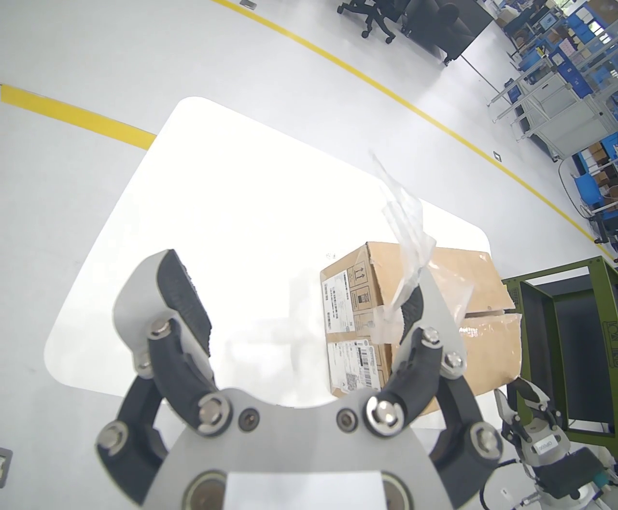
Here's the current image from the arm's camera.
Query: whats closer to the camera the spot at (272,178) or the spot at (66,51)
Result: I'd say the spot at (272,178).
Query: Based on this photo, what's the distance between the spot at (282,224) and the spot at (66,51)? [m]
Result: It's about 1.604 m.
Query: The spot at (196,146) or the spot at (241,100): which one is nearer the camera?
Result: Pretty sure it's the spot at (196,146).
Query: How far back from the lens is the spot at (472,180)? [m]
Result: Depth: 2.118 m.
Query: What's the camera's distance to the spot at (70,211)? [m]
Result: About 0.846 m.
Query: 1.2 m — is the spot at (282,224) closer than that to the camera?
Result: Yep
